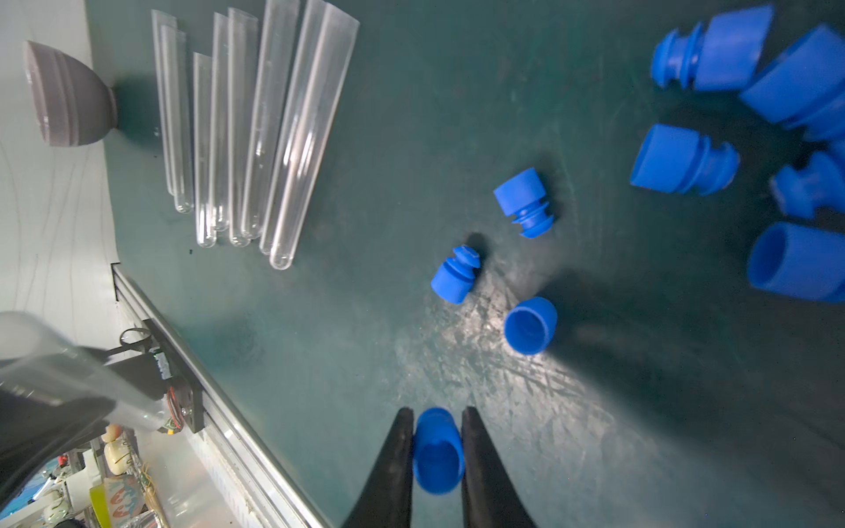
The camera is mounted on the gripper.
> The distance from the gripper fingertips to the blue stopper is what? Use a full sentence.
The blue stopper lies roughly 13 mm from the fingertips.
